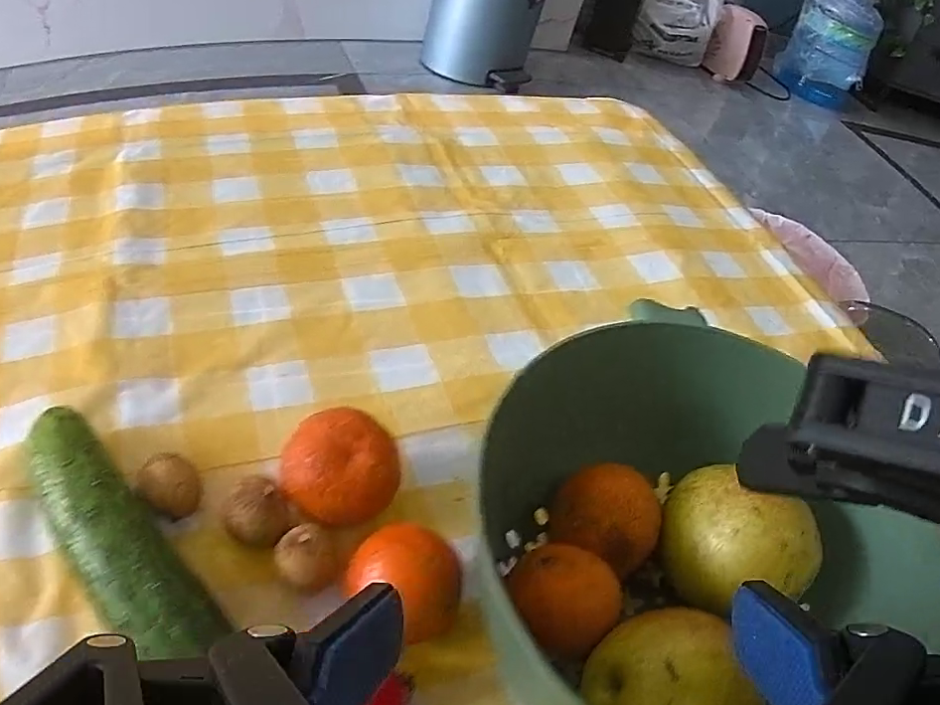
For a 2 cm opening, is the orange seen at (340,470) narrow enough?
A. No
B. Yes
A
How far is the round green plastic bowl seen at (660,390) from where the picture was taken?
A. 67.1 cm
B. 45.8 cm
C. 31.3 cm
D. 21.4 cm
C
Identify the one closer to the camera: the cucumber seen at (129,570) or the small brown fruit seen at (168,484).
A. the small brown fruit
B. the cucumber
B
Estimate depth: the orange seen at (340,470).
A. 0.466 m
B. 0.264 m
B
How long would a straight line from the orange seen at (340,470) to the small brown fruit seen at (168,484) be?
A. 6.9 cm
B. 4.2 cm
A
